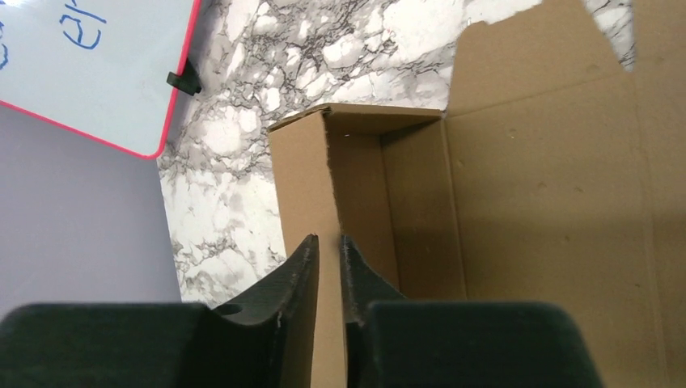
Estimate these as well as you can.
* **end effector tip to the box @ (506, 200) distance:** 10.7 centimetres
* **end effector to the whiteboard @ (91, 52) axial:** 27.8 centimetres
* **the whiteboard left-right offset relative to the gripper:** left: 26.3 centimetres
